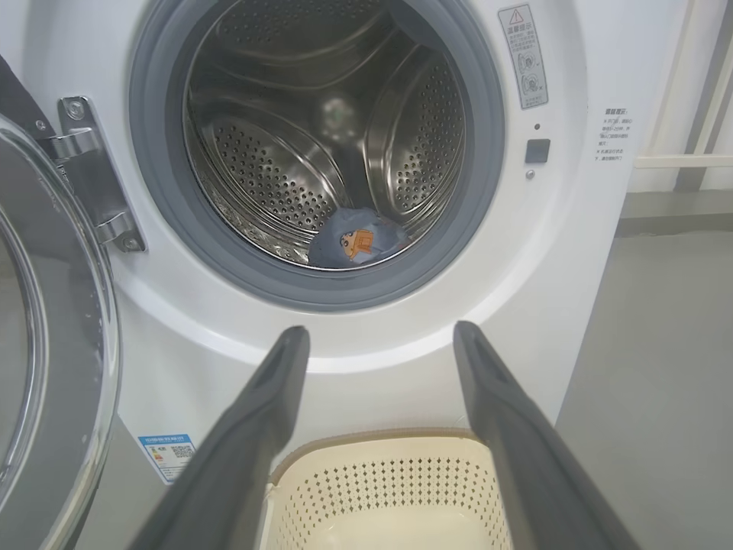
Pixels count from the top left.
The distance from the camera to the point at [540, 342] is 42cm.
The distance from the camera to the point at [482, 288] is 40cm.
The distance from the camera to the point at [695, 355] is 66cm.
